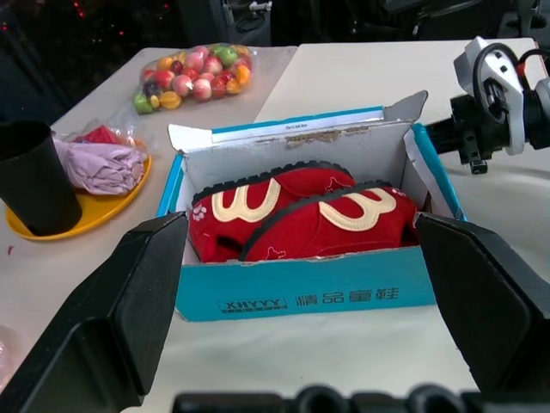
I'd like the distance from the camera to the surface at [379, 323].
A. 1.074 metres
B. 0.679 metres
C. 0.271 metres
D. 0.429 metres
C
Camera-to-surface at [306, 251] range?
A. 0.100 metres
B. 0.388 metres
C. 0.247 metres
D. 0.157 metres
C
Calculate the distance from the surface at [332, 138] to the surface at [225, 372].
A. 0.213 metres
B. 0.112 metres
A
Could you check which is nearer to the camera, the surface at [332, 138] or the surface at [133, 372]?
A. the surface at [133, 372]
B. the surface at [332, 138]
A
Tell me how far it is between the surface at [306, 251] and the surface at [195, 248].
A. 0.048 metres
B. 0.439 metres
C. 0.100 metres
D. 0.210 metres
C
